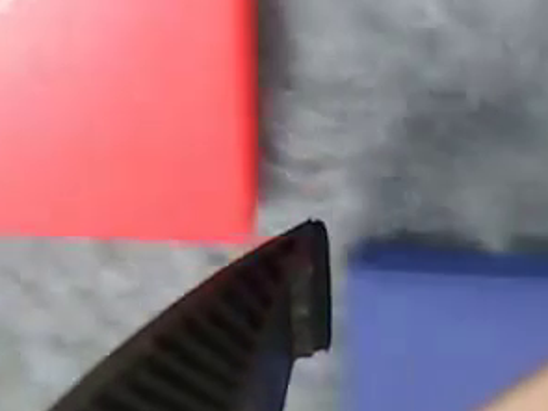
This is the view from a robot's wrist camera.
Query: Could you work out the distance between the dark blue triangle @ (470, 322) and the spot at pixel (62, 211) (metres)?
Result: My estimate is 0.07 m.
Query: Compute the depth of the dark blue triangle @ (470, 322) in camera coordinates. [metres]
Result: Around 0.13 m.
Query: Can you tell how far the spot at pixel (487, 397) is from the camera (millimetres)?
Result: The depth is 143 mm.
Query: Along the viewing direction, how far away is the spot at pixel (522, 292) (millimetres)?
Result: Around 130 mm.
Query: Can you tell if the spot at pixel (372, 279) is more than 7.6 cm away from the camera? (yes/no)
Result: yes
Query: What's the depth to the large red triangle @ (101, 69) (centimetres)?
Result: The depth is 12 cm.
